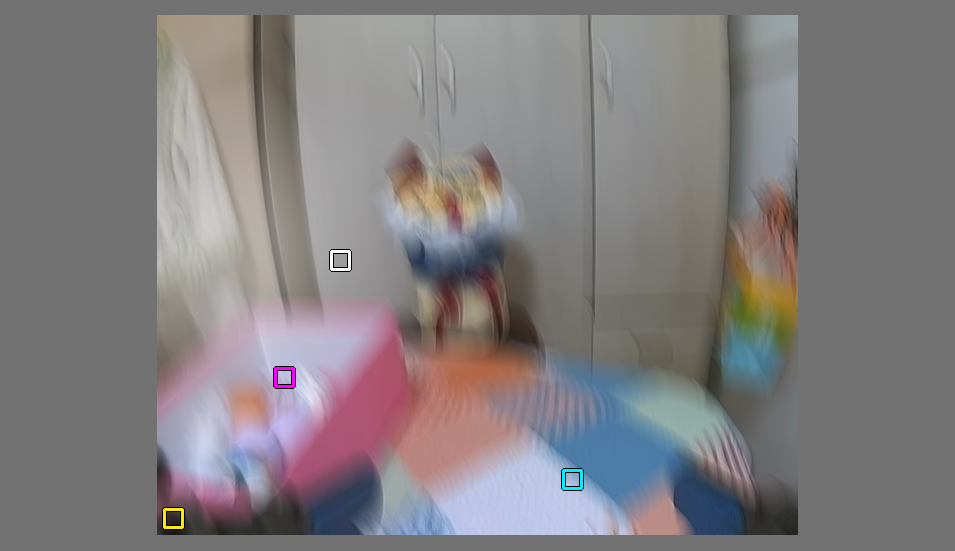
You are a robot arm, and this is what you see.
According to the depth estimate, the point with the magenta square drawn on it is 55.3 cm from the camera.
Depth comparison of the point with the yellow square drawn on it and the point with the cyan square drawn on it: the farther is the point with the cyan square drawn on it.
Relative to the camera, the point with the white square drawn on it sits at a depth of 114.7 cm.
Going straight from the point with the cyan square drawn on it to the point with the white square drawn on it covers 91.1 cm.
